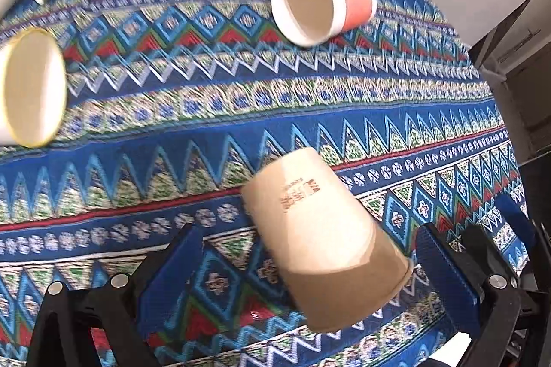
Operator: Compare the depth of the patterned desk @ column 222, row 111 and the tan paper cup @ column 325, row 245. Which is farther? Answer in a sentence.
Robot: Checking the patterned desk @ column 222, row 111 against the tan paper cup @ column 325, row 245, the farther from the camera turns out to be the patterned desk.
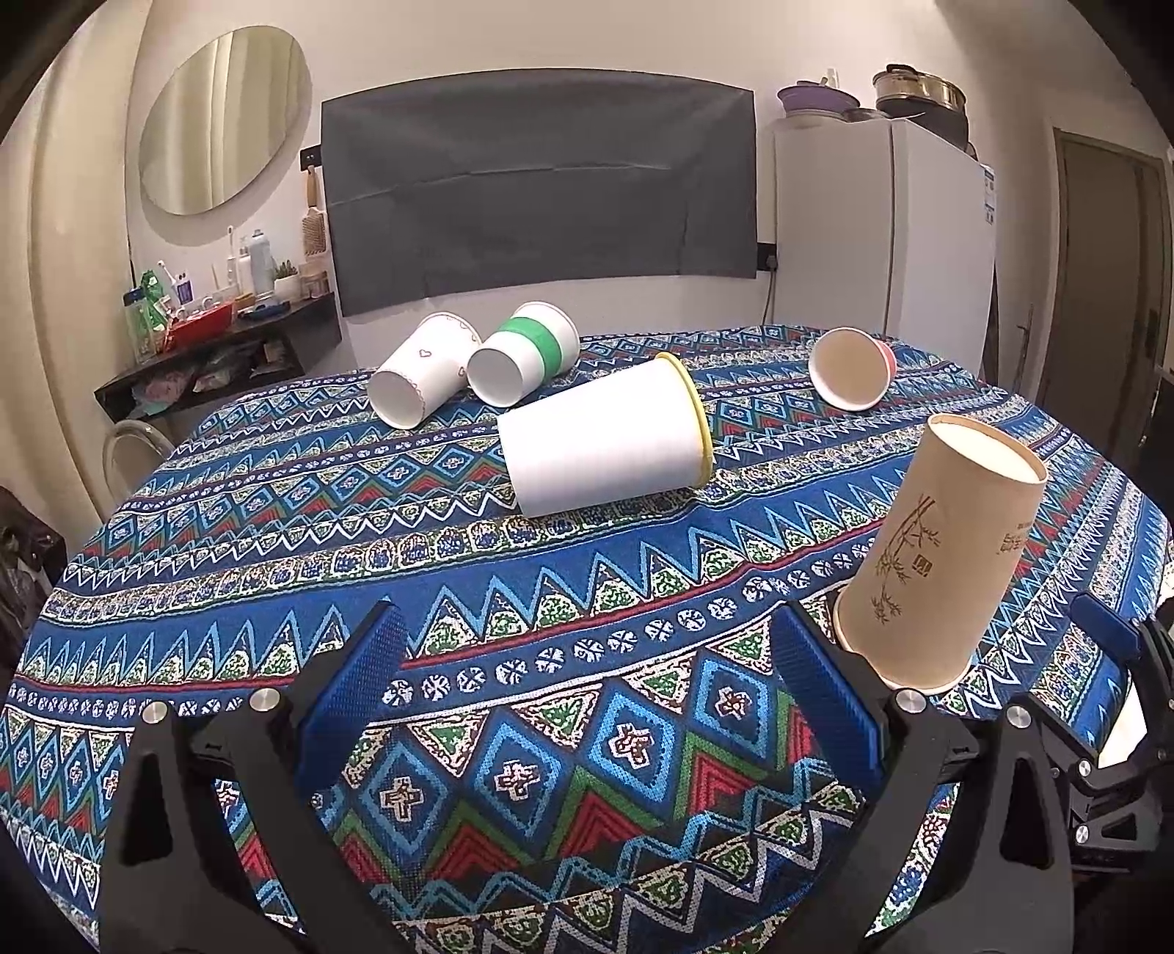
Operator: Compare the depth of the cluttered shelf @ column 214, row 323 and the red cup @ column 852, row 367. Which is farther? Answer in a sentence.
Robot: Checking the cluttered shelf @ column 214, row 323 against the red cup @ column 852, row 367, the farther from the camera turns out to be the cluttered shelf.
